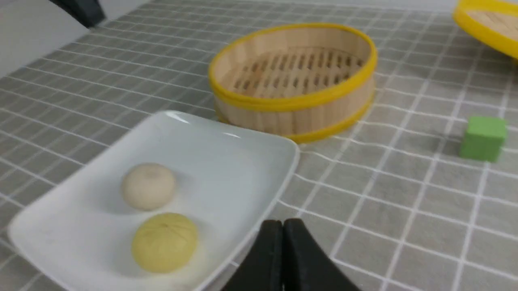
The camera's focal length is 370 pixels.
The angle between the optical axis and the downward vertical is 53 degrees.
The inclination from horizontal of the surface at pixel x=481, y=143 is 88 degrees.
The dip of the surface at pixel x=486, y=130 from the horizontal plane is 3 degrees.
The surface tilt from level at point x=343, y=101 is 87 degrees.
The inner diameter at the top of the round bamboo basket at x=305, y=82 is 21.8 centimetres.
